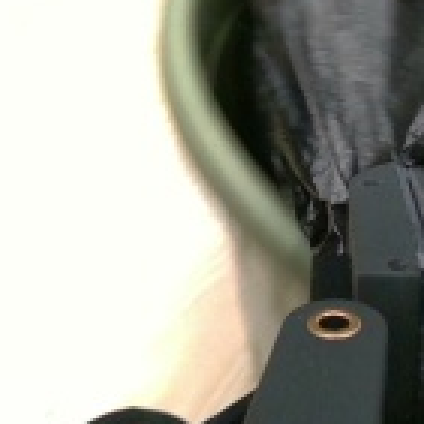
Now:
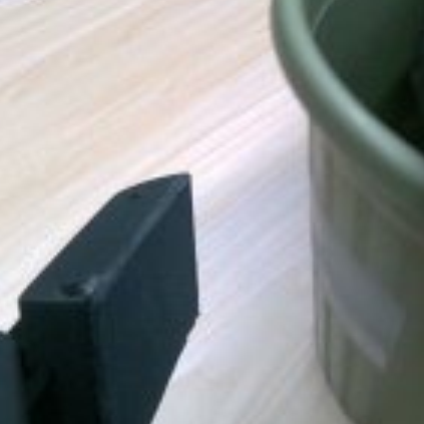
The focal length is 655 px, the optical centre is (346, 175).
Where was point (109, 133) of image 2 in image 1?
[11, 138]
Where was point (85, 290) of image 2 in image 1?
on the gripper
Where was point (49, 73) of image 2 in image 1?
out of view
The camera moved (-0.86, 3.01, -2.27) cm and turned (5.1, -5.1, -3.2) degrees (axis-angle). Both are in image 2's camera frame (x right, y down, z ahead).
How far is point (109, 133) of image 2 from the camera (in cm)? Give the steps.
Match in image 1: (11, 138)
Lens distortion: small
Without the rotation = (11, 138) rotated by (-5.1, 5.1, 3.2) degrees = (83, 180)
Shift in y = 180 - 133 = 47 px
Pixels from centre = 180 - 175 = 5 px
Depth = (focal length · move down - pixels from centre · move ahead) / shift = (655 · 3.01 - 5 · (-2.27)) / 47 = (1971.55 - (-11.35)) / 47 = 1982.9 / 47 = 42.2 cm
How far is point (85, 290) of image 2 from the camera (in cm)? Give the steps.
Match in image 1: it moves with the camera, so can't triangulate
Estimated depth ≈ 6.9 cm
